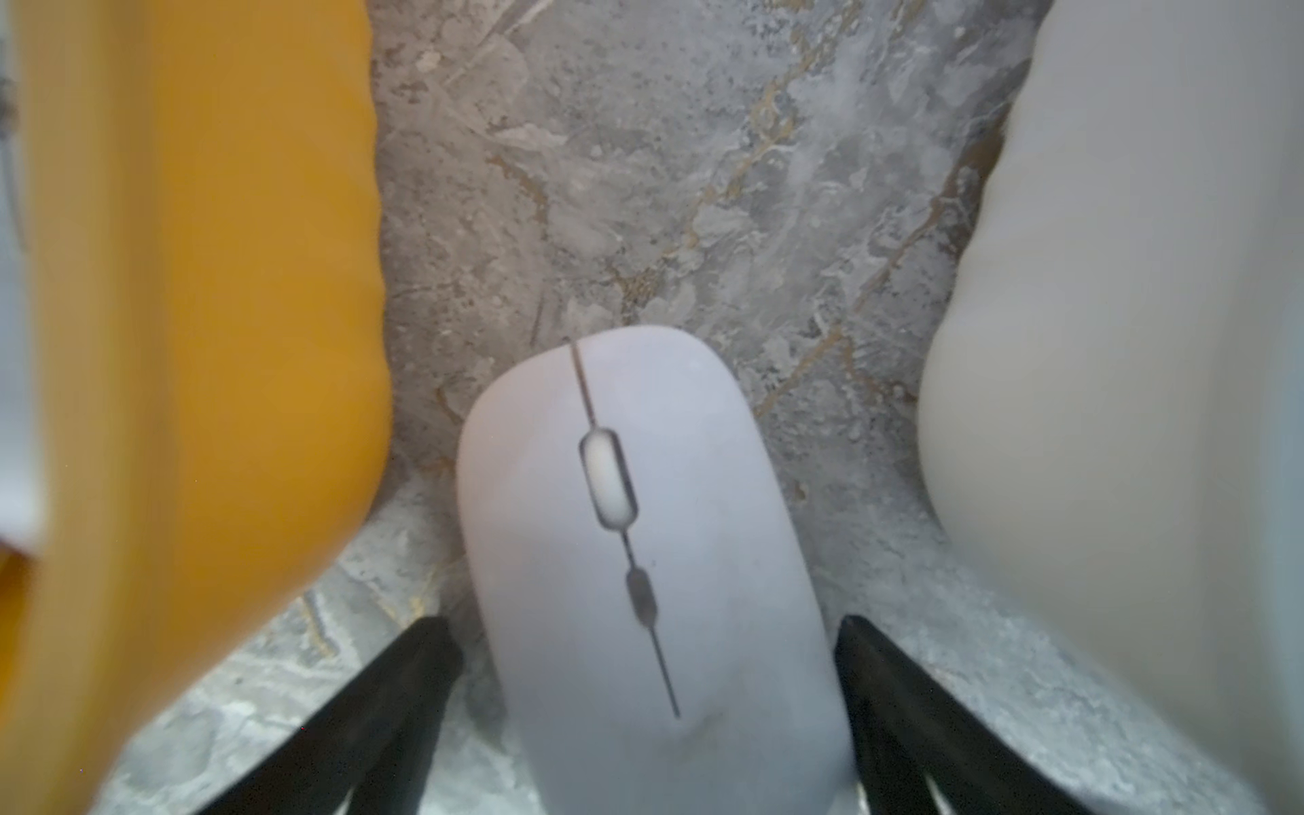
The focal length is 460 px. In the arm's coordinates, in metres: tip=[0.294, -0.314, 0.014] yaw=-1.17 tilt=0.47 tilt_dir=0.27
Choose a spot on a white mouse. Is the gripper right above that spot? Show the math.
White mouse: at (731, 708)
Going straight down, the gripper lands at: (644, 646)
Error right in the image ~ 0.012 m
Error up in the image ~ 0.001 m
Image right, in the arm's axes = (cos(yaw), sin(yaw)) = (cos(-1.17), sin(-1.17)) = (0.390, -0.921)
Image up, in the arm's axes = (-sin(yaw), cos(yaw)) = (0.921, 0.390)
Move = error right * image right + error up * image up = 0.012 * (0.390, -0.921) + 0.001 * (0.921, 0.390) = (0.006, -0.011) m
Target = tip + move = (0.294, -0.314) + (0.006, -0.011) = (0.300, -0.325) m
Length of the move = sqrt(0.006**2 + (-0.011)**2) = 0.013 m
Lined up (within 0.02 m)? 0.013 < 0.02, so yes
